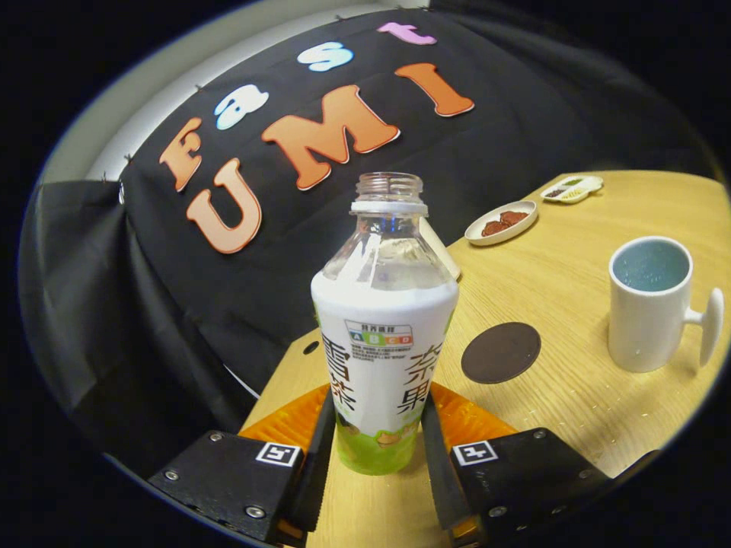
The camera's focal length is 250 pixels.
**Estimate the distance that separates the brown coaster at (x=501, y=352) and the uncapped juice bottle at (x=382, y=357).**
8 inches

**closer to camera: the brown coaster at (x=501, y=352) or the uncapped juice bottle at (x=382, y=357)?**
the uncapped juice bottle

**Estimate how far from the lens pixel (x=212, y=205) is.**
26 inches

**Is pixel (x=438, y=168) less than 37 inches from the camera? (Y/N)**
Y

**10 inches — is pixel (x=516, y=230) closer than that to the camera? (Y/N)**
N

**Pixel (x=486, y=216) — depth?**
22 inches

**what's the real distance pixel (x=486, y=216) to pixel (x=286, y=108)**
27 inches

